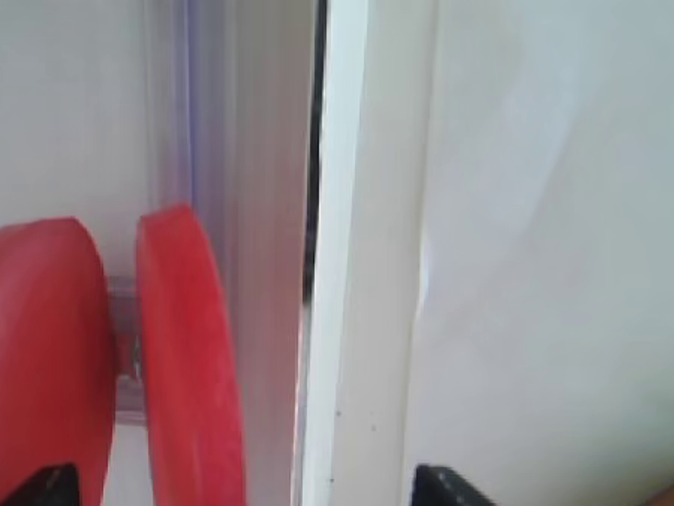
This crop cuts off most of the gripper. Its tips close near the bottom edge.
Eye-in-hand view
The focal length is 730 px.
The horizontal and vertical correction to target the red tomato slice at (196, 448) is 7 mm left and 18 mm up.
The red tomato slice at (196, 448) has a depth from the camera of 100 mm.
